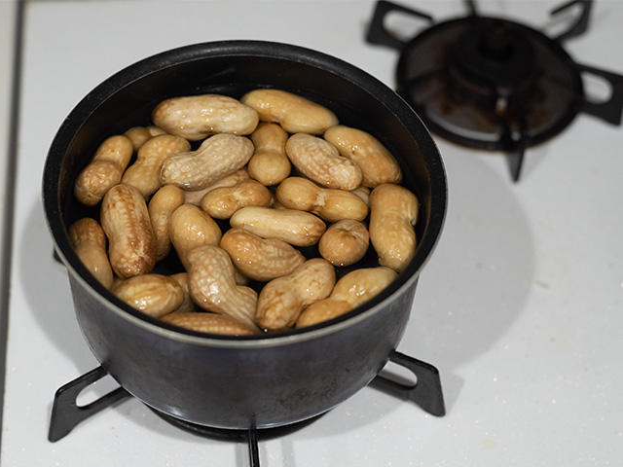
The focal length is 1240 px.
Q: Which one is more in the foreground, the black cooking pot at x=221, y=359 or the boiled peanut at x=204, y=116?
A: the black cooking pot
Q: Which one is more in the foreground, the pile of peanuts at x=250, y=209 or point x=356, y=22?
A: the pile of peanuts at x=250, y=209
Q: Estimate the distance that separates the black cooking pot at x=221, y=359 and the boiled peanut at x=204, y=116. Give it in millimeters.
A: 125 mm
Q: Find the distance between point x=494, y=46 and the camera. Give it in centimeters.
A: 66.2 cm
